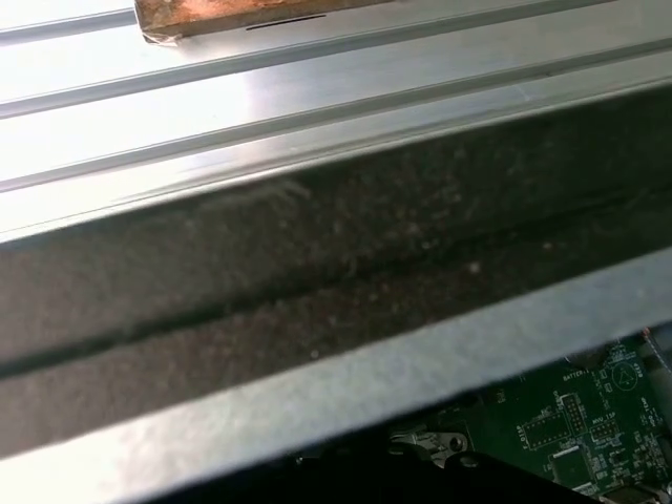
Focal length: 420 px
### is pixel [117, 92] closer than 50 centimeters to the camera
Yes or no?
yes

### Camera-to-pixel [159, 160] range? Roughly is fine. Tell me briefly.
Maybe 20 centimeters.

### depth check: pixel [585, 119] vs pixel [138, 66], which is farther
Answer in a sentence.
It's pixel [138, 66].

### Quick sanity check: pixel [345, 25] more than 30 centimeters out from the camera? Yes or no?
no

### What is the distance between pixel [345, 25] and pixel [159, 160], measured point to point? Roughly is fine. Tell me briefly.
Approximately 13 centimeters.

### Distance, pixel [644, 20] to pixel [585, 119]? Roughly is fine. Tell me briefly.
About 31 centimeters.

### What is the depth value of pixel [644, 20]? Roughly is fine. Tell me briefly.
25 centimeters, roughly.

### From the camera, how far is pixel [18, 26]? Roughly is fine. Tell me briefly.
About 21 centimeters.

